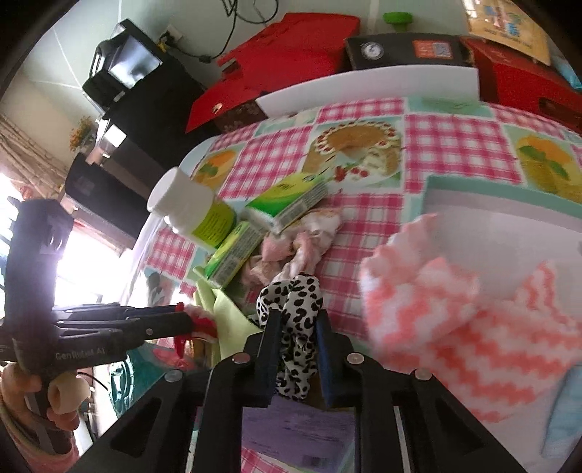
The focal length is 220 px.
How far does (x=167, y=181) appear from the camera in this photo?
0.177 metres

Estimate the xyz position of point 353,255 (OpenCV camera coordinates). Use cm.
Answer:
(4.5, 0.0, 16.9)

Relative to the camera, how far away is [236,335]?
0.504 feet

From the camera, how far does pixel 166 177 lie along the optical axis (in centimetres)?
18.4

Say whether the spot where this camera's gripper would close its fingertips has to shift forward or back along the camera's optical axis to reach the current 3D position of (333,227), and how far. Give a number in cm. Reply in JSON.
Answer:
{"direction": "forward", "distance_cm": 4.0}

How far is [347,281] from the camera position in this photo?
6.40 inches

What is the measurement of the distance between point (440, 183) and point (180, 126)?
28.08 inches

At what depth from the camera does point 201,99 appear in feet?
1.623

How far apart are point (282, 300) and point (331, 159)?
6.67 inches

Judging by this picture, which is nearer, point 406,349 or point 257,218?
point 406,349

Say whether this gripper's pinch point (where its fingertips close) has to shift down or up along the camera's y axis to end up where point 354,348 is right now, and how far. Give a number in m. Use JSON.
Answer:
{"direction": "down", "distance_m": 0.026}

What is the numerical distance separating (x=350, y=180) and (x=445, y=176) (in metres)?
0.096

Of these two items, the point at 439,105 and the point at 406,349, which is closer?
the point at 406,349

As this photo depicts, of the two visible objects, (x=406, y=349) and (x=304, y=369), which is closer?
(x=406, y=349)

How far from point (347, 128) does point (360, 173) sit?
0.271ft

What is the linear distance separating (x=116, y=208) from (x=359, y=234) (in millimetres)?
714

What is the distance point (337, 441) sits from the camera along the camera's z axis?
0.104 m

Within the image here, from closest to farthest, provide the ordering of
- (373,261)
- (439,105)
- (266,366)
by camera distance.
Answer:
(266,366), (373,261), (439,105)

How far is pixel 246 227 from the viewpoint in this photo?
189mm

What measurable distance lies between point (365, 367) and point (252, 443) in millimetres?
106

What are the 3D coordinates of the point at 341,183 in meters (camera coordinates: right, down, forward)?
(0.045, -0.070, 0.205)

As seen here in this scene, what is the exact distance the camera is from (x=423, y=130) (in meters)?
0.182

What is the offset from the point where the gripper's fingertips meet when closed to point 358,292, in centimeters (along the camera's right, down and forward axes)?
(4.5, -1.0, 2.5)

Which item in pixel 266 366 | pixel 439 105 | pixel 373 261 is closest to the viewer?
pixel 266 366

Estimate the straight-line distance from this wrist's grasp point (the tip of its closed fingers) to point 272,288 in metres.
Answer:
0.023

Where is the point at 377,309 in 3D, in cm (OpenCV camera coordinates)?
(3.5, 2.3, 8.9)

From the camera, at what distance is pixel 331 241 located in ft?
0.565
